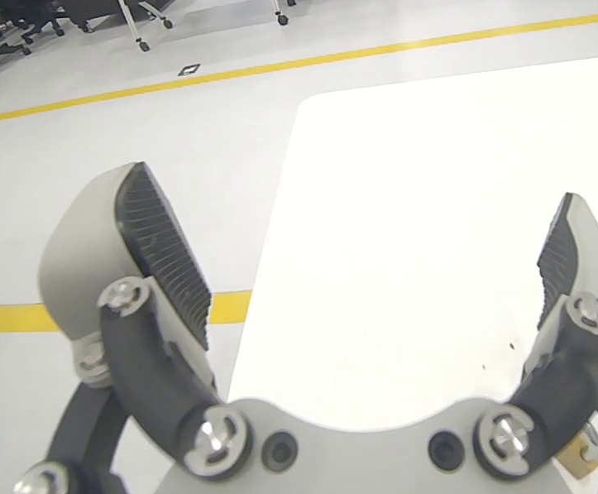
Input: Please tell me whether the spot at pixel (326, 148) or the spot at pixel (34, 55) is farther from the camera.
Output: The spot at pixel (34, 55), I'd say.
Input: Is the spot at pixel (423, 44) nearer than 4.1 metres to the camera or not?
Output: yes
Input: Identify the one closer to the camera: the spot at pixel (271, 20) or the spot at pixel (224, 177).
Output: It looks like the spot at pixel (224, 177) is nearer.
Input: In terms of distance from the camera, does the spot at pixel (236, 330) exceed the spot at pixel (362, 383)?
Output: yes
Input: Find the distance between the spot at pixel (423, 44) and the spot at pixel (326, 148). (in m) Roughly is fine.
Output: 1.8 metres or so.
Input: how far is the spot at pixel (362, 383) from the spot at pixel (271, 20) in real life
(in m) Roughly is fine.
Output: approx 2.8 metres
